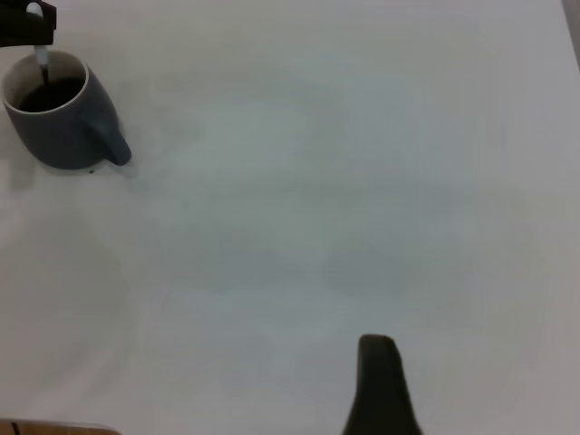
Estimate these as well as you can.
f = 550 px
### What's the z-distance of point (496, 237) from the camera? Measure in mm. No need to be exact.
533 millimetres

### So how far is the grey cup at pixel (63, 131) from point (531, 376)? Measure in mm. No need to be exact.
474 millimetres

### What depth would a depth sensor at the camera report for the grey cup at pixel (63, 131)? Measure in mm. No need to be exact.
529 millimetres

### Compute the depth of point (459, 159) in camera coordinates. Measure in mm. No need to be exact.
580 millimetres

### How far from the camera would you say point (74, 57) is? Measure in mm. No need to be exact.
542 millimetres

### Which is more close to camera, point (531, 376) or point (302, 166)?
Point (531, 376)

